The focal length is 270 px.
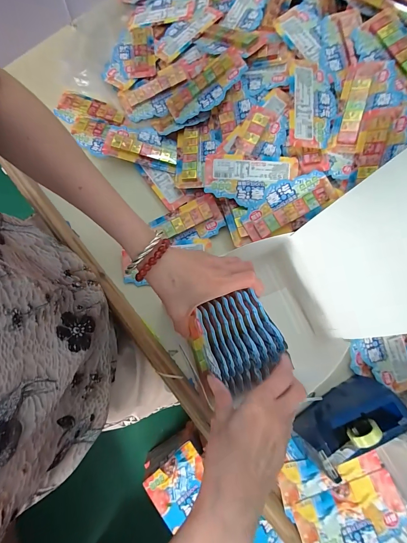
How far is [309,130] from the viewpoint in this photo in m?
0.423

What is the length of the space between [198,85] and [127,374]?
1.692 feet

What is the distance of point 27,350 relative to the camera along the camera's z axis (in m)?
0.257

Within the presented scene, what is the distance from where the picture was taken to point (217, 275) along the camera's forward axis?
303 millimetres

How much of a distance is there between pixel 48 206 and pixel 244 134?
0.353 m

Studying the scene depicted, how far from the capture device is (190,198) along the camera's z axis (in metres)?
0.466

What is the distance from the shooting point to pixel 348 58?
0.440 meters

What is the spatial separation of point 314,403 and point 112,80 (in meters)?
0.656

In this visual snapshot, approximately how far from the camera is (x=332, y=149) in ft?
1.428

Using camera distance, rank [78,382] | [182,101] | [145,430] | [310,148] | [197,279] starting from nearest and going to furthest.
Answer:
[197,279] → [78,382] → [310,148] → [182,101] → [145,430]

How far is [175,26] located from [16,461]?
2.406ft

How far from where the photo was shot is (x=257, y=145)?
44.2 cm

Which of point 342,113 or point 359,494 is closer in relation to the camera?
point 359,494

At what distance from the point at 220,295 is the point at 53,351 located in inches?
7.82

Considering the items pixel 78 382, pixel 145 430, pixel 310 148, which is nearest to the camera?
pixel 78 382

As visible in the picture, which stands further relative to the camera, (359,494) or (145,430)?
(145,430)

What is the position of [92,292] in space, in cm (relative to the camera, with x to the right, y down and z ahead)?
(-16.0, 3.0, 38.6)

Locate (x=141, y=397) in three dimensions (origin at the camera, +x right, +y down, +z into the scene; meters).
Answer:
(-0.102, 0.206, 0.449)

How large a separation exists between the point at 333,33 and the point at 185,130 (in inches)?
11.19

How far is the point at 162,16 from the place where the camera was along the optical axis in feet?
1.759

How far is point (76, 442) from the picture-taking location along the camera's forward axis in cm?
36.7

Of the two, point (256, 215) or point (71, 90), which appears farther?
point (71, 90)

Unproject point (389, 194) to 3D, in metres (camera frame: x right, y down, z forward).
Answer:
(0.174, -0.073, 0.257)
